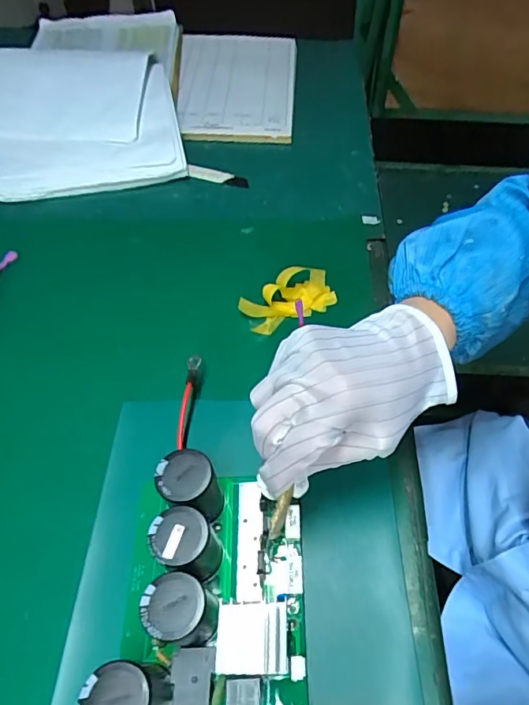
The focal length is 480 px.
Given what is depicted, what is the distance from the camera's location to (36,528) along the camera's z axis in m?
0.355

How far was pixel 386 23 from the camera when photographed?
81.0cm

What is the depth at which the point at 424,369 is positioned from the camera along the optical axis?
0.969 ft

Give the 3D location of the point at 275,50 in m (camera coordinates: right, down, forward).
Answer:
(0.024, -0.465, 0.806)

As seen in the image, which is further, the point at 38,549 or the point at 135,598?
the point at 38,549

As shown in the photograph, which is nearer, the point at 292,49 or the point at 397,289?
the point at 397,289

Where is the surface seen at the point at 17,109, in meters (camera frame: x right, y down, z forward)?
(-0.277, -0.273, 0.615)

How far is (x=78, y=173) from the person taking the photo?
23.23 inches

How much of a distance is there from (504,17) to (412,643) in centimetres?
92.6

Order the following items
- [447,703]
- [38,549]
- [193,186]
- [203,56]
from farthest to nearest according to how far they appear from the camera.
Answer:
[203,56]
[193,186]
[38,549]
[447,703]

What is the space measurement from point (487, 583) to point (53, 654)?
32.5cm

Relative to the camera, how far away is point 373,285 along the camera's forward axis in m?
0.493

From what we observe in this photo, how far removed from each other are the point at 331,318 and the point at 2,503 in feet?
1.034

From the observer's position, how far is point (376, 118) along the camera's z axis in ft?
3.084

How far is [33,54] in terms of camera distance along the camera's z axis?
662mm

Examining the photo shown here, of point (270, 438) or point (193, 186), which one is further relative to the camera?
point (193, 186)

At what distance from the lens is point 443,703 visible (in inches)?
10.20

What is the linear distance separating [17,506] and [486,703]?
0.381m

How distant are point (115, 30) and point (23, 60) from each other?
0.251m

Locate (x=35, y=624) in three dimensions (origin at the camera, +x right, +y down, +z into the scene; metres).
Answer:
(-0.150, 0.181, 0.317)

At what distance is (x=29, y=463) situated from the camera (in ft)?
1.274

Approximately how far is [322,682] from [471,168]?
3.369 feet

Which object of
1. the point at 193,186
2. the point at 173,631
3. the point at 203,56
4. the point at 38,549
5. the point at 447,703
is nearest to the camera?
the point at 173,631
